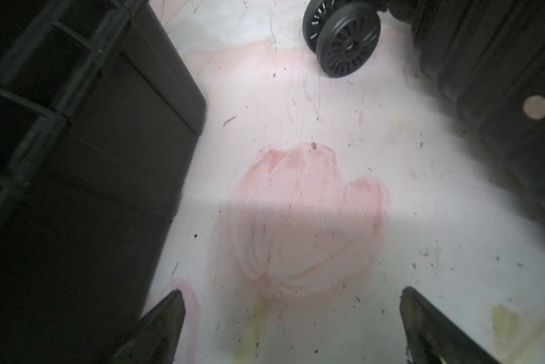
Query: Does the robot need to move its hand up or down, as its camera sees things, to point at the black plastic toolbox at (85,156)?
A: down
B: up
Result: B
Query: Check whether the small black ribbed hard-shell suitcase at (526,122) lies right of the TCP.
A: Yes
B: No
Result: A
Query: does the tool need to go right to center on the black plastic toolbox at (85,156)
A: No
B: Yes
Result: A
Query: How far should the end effector advance along its axis to be level with the small black ribbed hard-shell suitcase at (526,122)?
A: 0.093 m
B: 0.044 m
Result: B
Query: Camera distance of the black plastic toolbox at (85,156)?
A: 0.181 m
B: 0.557 m
C: 0.103 m
D: 0.318 m
Result: C
